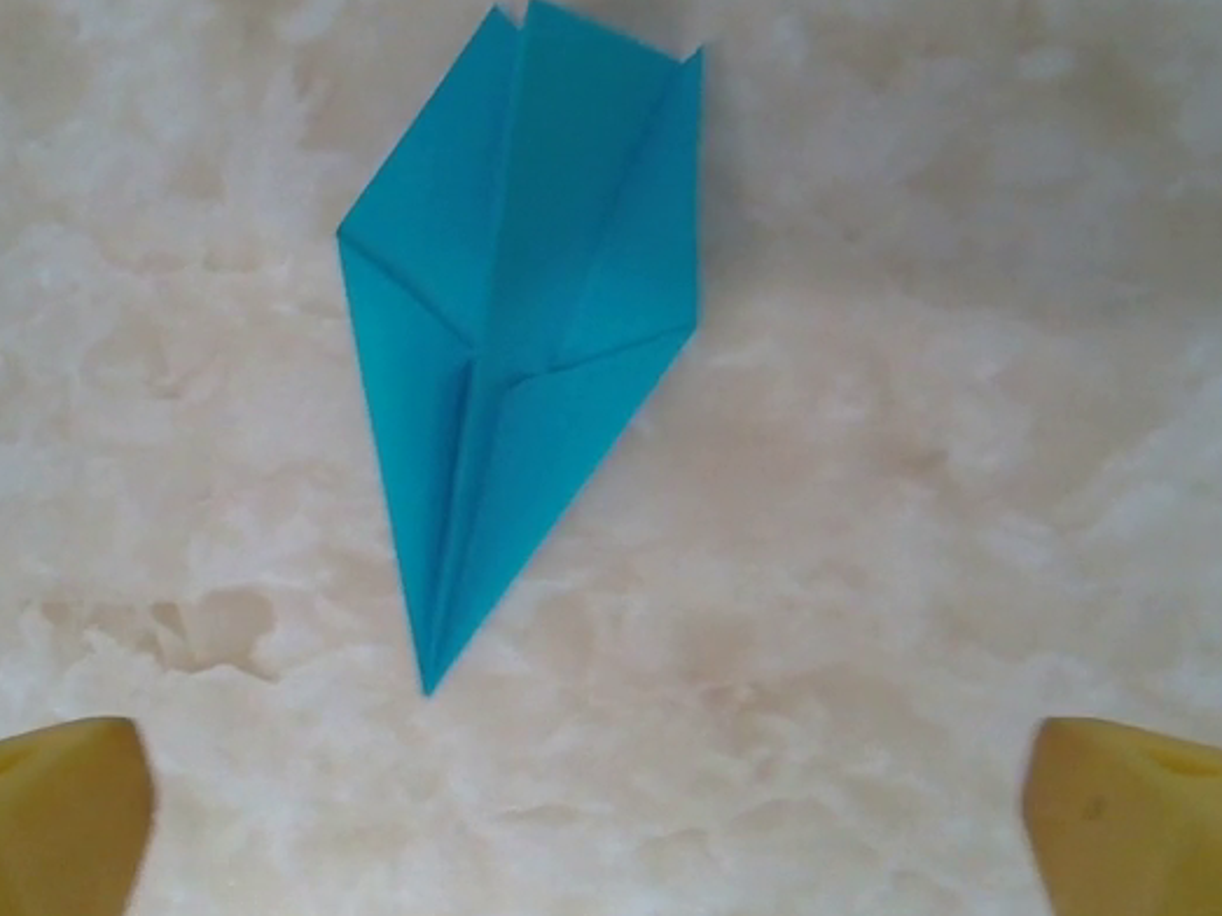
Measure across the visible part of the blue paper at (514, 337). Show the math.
True span ≈ 10.0 cm
Edges: (346, 219), (629, 418)
Span in the image = √((629 − 346)² + (418 − 219)²) = 346 px
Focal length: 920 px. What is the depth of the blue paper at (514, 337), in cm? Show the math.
Depth = focal length × true span / span in the image = 920 × 10.0 / 346 = 26.6 cm
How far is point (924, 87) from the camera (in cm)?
28.7
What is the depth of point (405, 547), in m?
0.266
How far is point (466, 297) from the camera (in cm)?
26.9
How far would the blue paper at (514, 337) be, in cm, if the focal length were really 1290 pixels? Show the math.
Depth = focal length × true span / span in the image = 1290 × 10.0 / 346 = 37.3 cm
